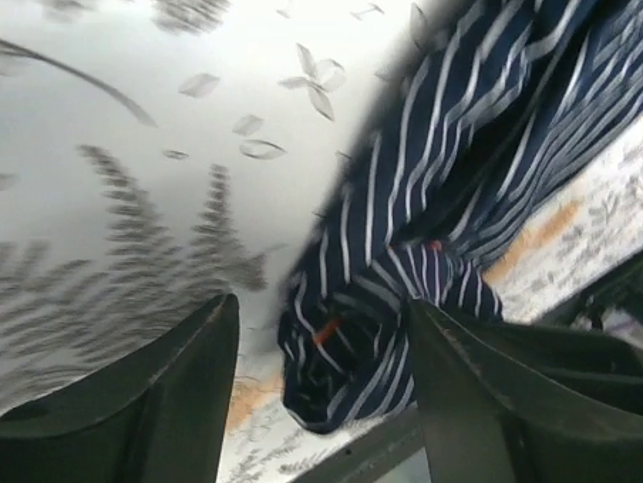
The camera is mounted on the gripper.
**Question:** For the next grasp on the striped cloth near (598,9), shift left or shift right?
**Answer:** right

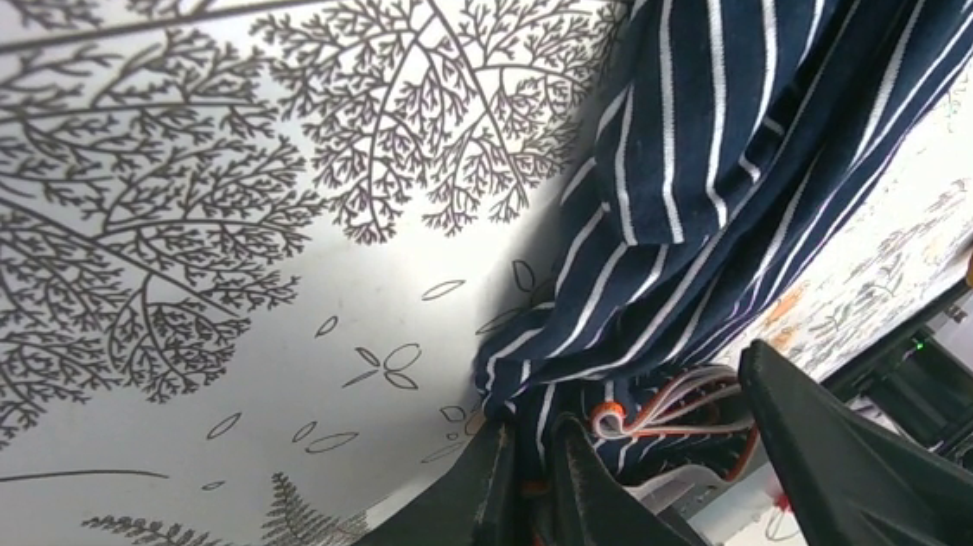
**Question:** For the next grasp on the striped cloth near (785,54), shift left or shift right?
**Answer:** right

